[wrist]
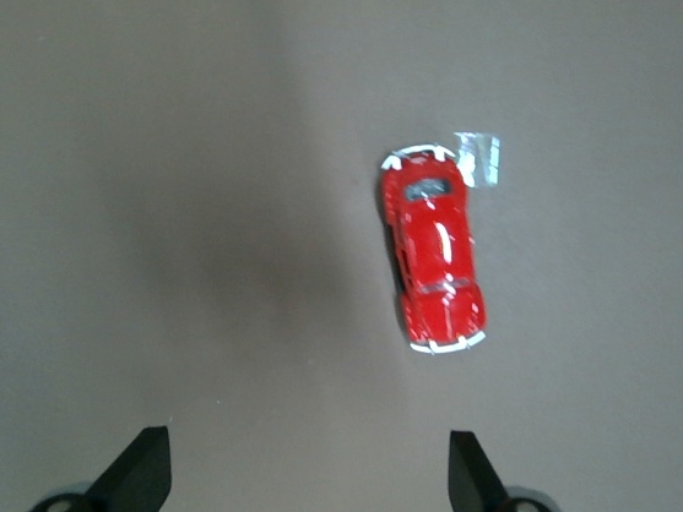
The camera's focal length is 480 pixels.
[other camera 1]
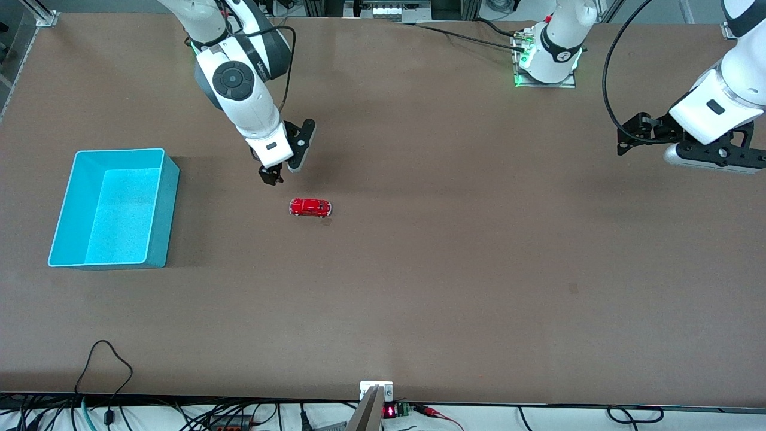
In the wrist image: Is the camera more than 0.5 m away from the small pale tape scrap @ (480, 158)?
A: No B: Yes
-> A
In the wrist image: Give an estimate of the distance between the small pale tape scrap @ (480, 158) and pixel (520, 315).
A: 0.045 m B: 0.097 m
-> B
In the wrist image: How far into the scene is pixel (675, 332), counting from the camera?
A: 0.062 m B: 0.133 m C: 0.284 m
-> C
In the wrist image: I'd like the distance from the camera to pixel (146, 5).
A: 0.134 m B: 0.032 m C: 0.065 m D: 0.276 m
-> D
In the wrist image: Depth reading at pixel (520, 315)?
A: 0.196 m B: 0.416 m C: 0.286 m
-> C
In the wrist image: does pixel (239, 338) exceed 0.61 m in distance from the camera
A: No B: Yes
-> A
